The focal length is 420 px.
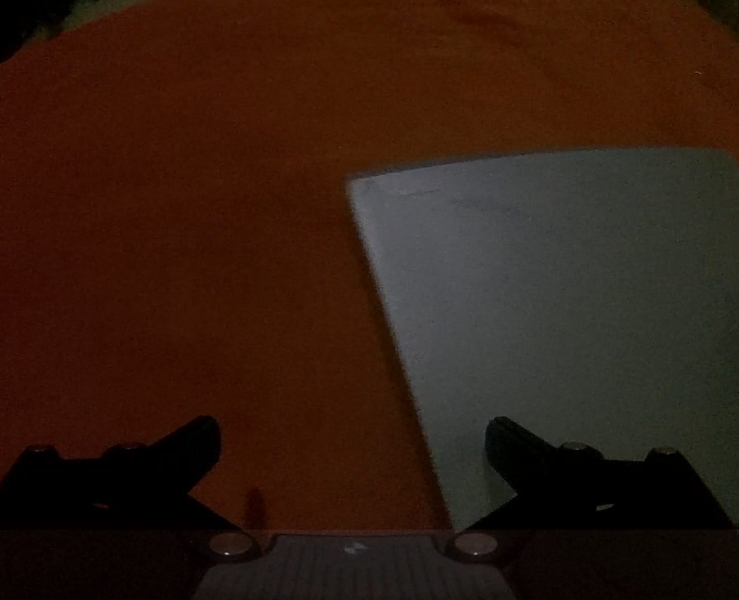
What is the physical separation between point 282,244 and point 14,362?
0.235 meters

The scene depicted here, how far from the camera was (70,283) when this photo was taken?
0.253 metres

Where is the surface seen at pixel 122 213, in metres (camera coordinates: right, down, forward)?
(-0.190, -0.068, 0.273)

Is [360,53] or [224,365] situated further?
[360,53]

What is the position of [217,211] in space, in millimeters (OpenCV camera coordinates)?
(-106, -62, 272)

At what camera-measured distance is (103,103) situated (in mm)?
318

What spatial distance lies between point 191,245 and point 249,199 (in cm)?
5.1

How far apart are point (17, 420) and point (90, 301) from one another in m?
0.113

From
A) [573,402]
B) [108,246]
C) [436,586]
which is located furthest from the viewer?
[108,246]

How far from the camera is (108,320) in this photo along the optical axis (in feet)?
0.808

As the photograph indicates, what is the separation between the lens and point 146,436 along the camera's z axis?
0.729 ft

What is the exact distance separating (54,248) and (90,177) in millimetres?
69

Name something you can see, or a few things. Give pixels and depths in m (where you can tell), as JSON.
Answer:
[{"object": "orange table", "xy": [162, 215], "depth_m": 0.271}, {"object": "flat grey closed laptop", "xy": [571, 315]}]

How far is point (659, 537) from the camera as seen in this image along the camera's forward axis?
49 mm

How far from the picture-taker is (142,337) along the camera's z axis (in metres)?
0.244

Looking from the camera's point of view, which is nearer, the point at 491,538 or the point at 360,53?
the point at 491,538

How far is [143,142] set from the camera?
296 millimetres

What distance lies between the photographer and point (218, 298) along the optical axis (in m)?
0.250
